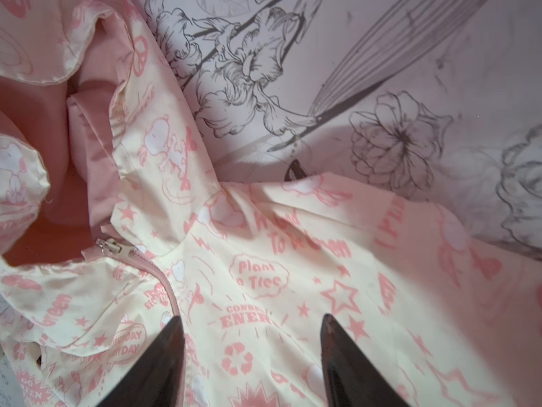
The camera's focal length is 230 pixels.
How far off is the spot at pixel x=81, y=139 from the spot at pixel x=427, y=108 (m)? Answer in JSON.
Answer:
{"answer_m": 0.276}
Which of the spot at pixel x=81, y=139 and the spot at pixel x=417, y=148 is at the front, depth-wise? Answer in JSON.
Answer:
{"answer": "spot at pixel x=417, y=148"}
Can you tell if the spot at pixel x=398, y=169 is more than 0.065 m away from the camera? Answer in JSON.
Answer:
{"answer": true}
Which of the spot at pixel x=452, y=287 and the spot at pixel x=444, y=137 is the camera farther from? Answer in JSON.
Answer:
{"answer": "spot at pixel x=444, y=137"}
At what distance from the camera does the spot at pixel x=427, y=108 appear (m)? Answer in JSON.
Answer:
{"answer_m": 0.147}
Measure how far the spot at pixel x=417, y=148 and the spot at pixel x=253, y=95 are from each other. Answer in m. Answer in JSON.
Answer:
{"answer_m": 0.118}
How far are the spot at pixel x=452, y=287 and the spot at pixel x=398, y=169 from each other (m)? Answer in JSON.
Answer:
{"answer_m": 0.070}
